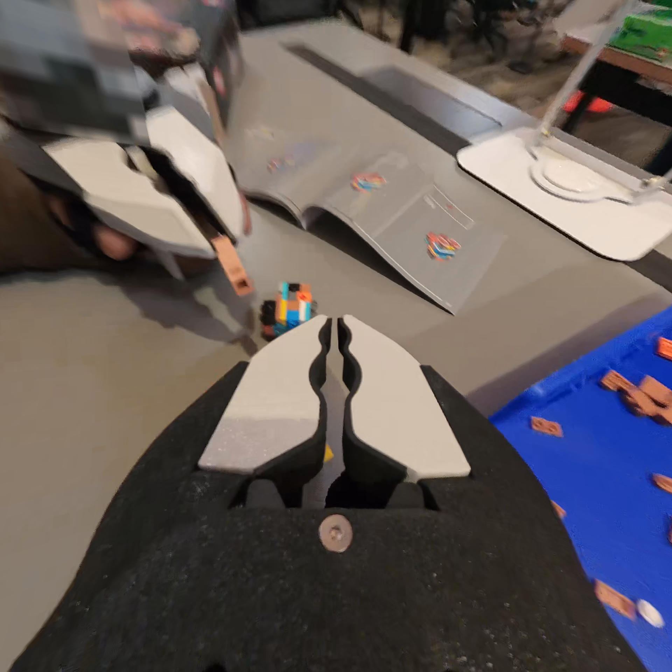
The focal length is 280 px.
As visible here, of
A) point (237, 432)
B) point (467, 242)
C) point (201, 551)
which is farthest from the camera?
point (467, 242)

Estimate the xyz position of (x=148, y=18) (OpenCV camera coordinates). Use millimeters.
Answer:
(-245, -416, 369)

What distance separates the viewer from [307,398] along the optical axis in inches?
3.24

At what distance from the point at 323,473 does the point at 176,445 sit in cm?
12.6

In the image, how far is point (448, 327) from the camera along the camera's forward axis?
232 mm

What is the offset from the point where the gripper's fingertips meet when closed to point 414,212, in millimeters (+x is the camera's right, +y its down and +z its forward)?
(77, -111, 130)

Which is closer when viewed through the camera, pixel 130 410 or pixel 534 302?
pixel 130 410

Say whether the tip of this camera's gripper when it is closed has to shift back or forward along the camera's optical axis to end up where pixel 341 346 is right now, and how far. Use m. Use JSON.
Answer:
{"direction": "back", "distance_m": 0.019}

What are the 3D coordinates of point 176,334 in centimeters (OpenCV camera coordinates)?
(-12.6, -0.1, 22.2)

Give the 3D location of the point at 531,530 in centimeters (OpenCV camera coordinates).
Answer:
(3.8, 3.8, 5.5)

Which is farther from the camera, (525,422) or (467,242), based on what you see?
(467,242)

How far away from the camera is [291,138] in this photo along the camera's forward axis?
0.370 m

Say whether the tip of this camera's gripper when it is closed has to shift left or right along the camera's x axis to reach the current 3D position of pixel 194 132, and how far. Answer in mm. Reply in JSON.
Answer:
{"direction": "left", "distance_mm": 73}

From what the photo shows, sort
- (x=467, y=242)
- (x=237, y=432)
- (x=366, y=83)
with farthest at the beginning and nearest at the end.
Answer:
(x=366, y=83) → (x=467, y=242) → (x=237, y=432)

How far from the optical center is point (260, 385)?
0.086 meters

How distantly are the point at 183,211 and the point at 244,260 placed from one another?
0.484 feet

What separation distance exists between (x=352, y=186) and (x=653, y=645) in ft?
1.139

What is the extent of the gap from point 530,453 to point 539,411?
0.031 metres

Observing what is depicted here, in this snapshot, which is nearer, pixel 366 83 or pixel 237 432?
pixel 237 432

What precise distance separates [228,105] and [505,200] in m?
0.389

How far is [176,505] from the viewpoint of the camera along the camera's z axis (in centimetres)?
5.7

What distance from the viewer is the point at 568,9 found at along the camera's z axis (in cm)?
264.7

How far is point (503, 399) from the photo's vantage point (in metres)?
0.202

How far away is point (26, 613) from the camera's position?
0.456ft

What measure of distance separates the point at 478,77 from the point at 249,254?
12.054 ft

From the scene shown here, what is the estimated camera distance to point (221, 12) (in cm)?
39.5

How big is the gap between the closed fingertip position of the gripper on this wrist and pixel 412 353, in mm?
99
